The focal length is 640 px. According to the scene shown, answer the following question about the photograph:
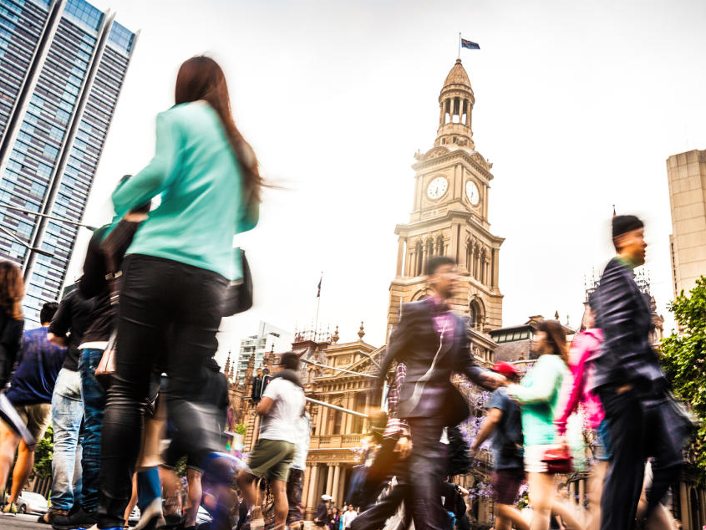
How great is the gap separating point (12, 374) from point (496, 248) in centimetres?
5324

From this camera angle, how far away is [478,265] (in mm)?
54515

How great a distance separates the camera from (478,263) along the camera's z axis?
54.6 m

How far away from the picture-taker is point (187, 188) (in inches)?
107

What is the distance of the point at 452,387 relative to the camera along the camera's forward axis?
14.5 ft

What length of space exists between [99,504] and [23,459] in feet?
14.7

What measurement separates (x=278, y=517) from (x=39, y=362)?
9.17 feet

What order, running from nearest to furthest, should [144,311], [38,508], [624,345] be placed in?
1. [144,311]
2. [624,345]
3. [38,508]

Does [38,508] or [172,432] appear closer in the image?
[172,432]

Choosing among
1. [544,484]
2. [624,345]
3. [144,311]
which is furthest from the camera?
[544,484]

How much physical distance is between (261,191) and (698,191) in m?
74.3

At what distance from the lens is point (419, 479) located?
4178 millimetres

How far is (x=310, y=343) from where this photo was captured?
58.4 m

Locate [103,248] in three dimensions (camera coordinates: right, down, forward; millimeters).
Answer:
(-1238, -83, 3229)

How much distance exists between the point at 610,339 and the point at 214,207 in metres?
2.05

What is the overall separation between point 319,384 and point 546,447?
47839 millimetres

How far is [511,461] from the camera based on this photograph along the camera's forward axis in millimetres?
5731

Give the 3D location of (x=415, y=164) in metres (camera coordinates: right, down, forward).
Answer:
(5.87, -9.40, 58.90)

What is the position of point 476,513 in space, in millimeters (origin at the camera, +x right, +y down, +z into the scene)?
(7797, 15598, 40058)

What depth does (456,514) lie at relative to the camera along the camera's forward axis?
8.18m

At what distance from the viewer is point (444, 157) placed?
2248 inches

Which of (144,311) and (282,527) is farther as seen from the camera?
(282,527)

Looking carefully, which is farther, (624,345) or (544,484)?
(544,484)
